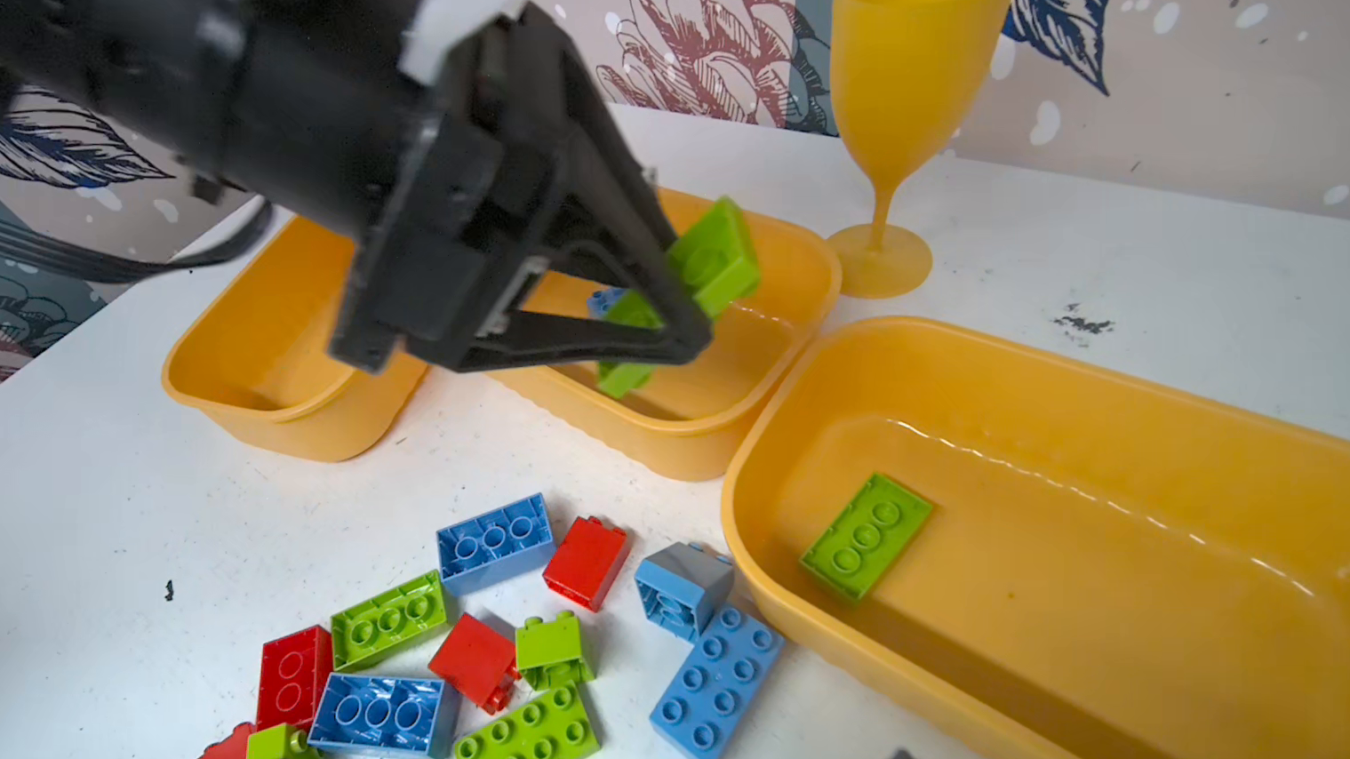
Q1. If someone said the small red lego seen at column 294, row 657 is to the right of the small green brick seen at column 881, row 520 in this photo, would they be wrong?
A1. yes

Q2. Looking at this photo, which side of the small green brick seen at column 881, row 520 holds the small red lego seen at column 294, row 657, left or right?
A2. left

